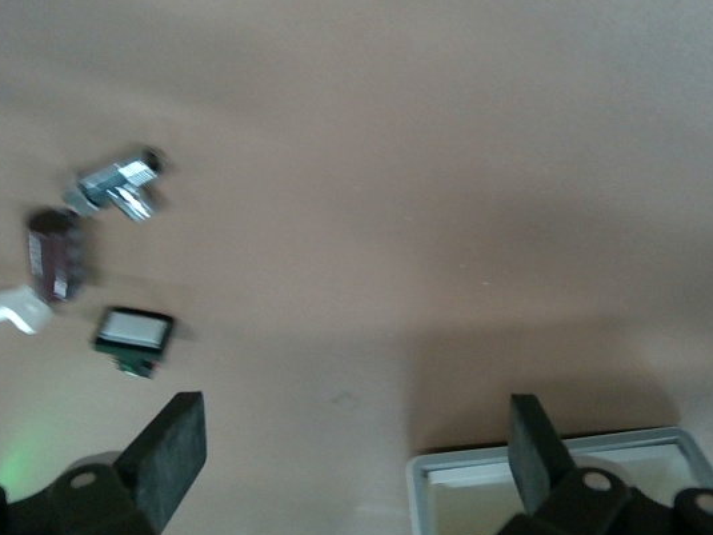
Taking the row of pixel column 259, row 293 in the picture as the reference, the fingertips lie below it.
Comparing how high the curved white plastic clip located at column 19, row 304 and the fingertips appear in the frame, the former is higher.
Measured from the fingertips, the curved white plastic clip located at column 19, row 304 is 13 inches away.
